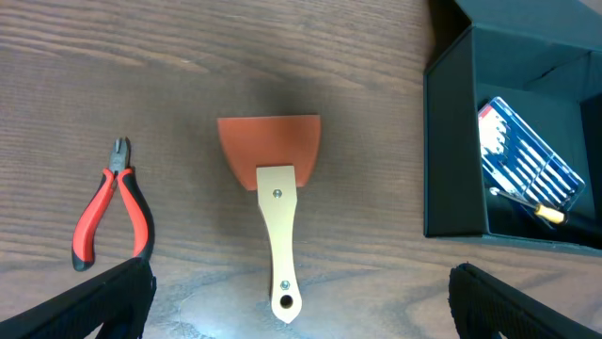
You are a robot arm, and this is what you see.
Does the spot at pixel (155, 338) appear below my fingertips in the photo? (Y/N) Y.
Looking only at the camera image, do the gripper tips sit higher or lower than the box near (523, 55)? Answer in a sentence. In the camera image, the gripper tips appear lower than the box near (523, 55).
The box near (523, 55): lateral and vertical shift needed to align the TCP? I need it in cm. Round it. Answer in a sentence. Aiming the tool tip at the box without moving forward requires 21 cm to the right and 4 cm up.
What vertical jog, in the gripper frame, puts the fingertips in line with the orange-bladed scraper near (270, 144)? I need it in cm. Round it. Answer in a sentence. The TCP, moving up or down in the gripper's own frame to center on the orange-bladed scraper near (270, 144), needs to go 3 cm down.
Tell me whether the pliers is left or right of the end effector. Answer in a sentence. Aligning the TCP with the pliers requires a shift to the left.
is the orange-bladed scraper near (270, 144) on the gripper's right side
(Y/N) N
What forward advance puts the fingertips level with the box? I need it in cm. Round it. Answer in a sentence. The approach-axis offset between the TCP and the box is 24 cm.
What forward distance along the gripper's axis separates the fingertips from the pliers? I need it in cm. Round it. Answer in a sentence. The fingertips would come level with the pliers after a forward move of 16 cm.
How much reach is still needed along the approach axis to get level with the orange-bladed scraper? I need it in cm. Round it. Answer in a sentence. The gripper's remaining advance to be level with the orange-bladed scraper is 19 cm.
